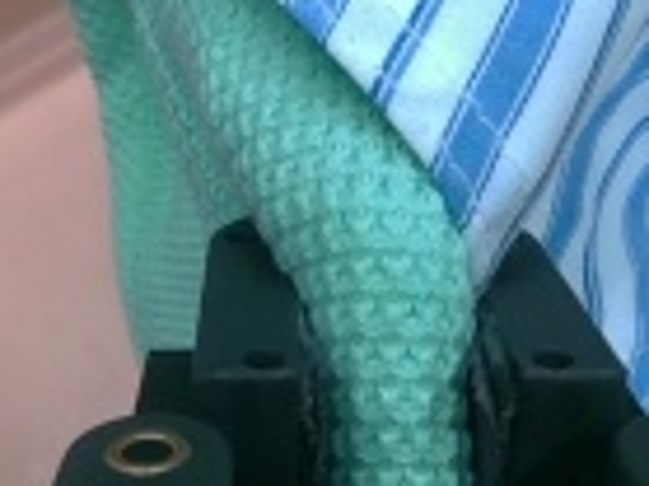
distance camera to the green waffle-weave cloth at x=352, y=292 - 9.1 cm.
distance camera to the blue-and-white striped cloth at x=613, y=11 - 10.3 cm.
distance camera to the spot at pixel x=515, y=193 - 9.8 cm.
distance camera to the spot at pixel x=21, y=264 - 25.6 cm.
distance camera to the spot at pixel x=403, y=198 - 9.4 cm.
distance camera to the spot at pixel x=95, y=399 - 23.8 cm.
